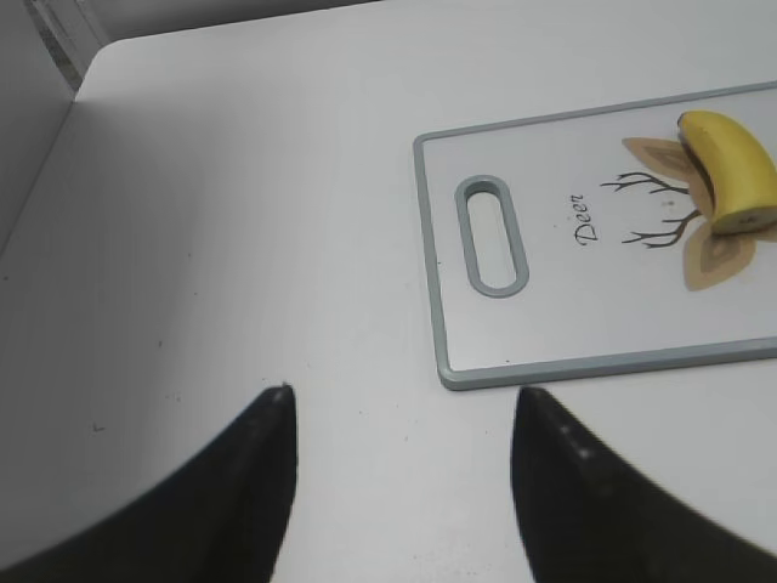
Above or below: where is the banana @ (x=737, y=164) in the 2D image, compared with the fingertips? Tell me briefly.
The banana @ (x=737, y=164) appears above the fingertips in the 2D image.
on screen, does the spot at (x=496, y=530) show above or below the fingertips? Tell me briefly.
In the picture, the spot at (x=496, y=530) is below the fingertips.
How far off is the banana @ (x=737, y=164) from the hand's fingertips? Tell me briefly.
Straight-line range from the fingertips to the banana @ (x=737, y=164): 360 millimetres.
